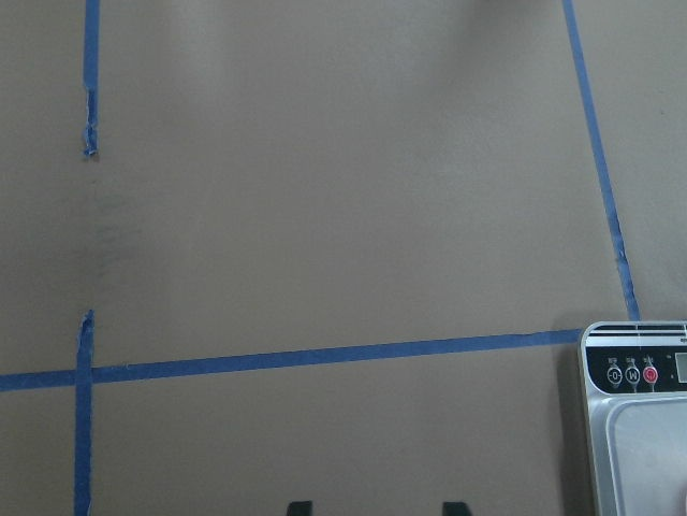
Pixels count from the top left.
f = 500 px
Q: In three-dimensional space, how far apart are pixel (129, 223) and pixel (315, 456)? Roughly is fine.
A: 0.20 m.
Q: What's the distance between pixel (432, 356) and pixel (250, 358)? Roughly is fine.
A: 0.13 m.
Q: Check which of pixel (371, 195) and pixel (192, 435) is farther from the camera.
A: Pixel (371, 195).
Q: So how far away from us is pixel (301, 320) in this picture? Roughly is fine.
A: 0.35 m.
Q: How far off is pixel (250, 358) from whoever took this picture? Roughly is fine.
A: 0.34 m.
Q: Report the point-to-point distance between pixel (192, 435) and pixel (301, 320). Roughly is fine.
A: 0.10 m.
